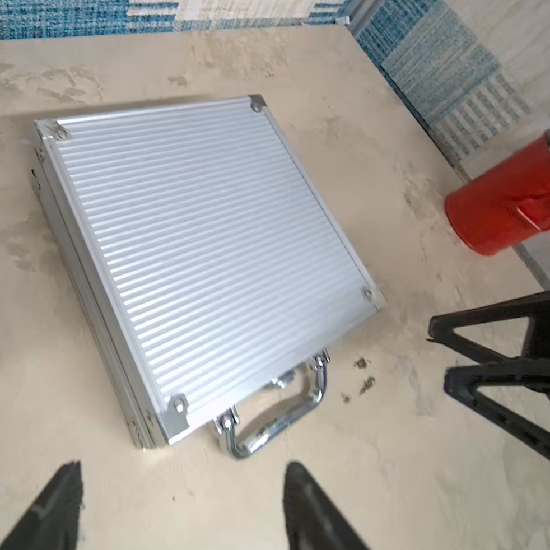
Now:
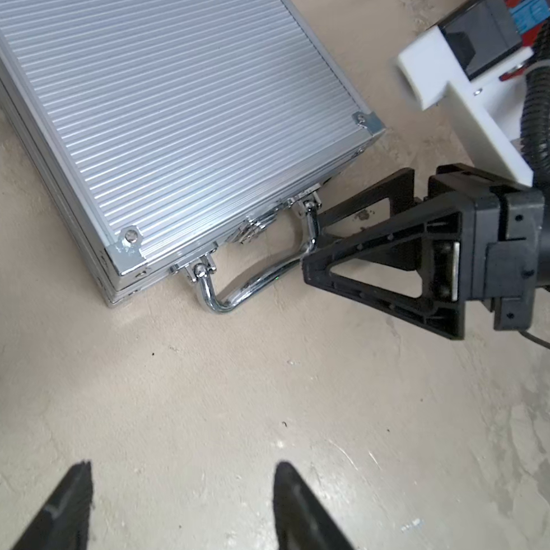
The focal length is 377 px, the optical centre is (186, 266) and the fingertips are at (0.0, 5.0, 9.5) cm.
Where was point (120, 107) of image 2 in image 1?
[174, 275]
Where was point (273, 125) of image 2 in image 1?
[297, 297]
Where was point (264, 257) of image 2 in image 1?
[275, 402]
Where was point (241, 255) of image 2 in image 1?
[255, 400]
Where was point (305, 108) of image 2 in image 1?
[324, 282]
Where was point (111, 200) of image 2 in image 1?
[162, 366]
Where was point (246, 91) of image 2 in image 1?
[276, 263]
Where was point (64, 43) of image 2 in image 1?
[130, 212]
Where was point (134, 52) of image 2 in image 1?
[186, 223]
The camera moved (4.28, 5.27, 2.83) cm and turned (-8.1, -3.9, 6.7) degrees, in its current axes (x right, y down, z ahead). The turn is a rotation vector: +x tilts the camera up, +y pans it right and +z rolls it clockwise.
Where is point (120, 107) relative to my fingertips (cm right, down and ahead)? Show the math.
Same point in image 1: (174, 275)
Lens distortion: small, but non-square pixels can throw off triangulation
Estimated depth ≈ 20.4 cm
Right of the camera ≈ -3.6 cm
Down from the camera ≈ -8.1 cm
Offset = (right, down, depth) − fingertips = (-3.6, -8.1, 20.4) − (0.0, 5.0, 9.5) = (-3.6, -13.1, 10.9) cm
Would closing now pinch that exact spot? no
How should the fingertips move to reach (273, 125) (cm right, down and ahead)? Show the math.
Same point in image 1: (297, 297)
Lens distortion: small, but non-square pixels can throw off triangulation
Estimated depth ≈ 22.9 cm
Right of the camera ≈ 5.3 cm
Down from the camera ≈ -8.0 cm
Offset = (right, down, depth) − fingertips = (5.3, -8.0, 22.9) − (0.0, 5.0, 9.5) = (5.3, -13.0, 13.4) cm
Would closing now pinch that exact spot? no
